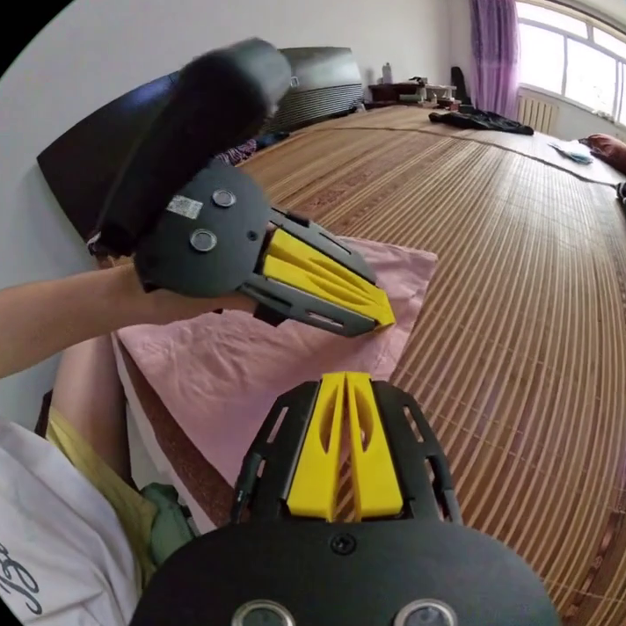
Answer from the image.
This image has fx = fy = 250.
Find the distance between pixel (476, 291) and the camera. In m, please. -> Depth: 0.303 m.
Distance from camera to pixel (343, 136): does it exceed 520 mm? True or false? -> true
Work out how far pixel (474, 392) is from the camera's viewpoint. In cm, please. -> About 21.8 cm from the camera.
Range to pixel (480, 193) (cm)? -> 47.8 cm from the camera.
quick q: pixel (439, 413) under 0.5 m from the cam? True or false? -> true
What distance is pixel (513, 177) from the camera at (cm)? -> Somewhere near 51.5 cm.
